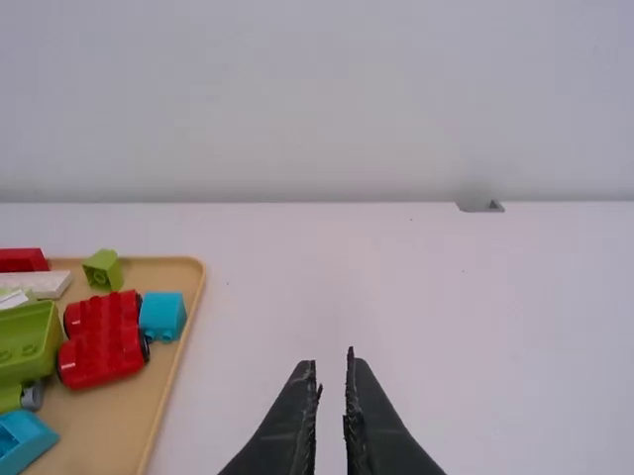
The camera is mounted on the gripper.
How far do you reckon the surface at (432, 209) is from the surface at (325, 288)?
Options: 1969 mm | 971 mm | 479 mm | 236 mm
236 mm
i need the depth for the surface at (445, 369)
Options: 599 mm | 324 mm | 1110 mm | 2057 mm
324 mm
Work out whether the surface at (27, 120) or the surface at (439, 456) is the more distant one.
Options: the surface at (27, 120) | the surface at (439, 456)
the surface at (27, 120)
Is the surface at (428, 193) more remote from the camera than the surface at (325, 288)?
Options: No | Yes
Yes
What's the 3D distance the surface at (445, 369) to the surface at (371, 164)?
Options: 332 mm | 74 mm | 157 mm | 35 mm
332 mm
Let me know the depth of the surface at (432, 209).
Options: 558 mm | 267 mm | 184 mm | 386 mm
558 mm
Find the distance between the surface at (371, 164) and the camera.
Options: 271 mm | 129 mm | 569 mm | 1198 mm
569 mm
